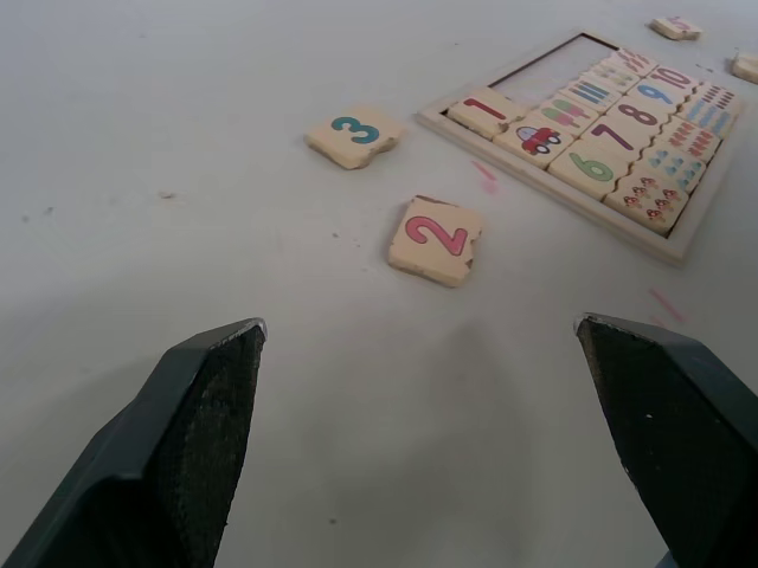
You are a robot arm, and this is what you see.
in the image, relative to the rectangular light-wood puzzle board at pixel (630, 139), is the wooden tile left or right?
Left.
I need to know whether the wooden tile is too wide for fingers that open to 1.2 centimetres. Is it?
Yes.
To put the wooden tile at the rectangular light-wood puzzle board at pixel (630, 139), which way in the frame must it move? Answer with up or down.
Up.
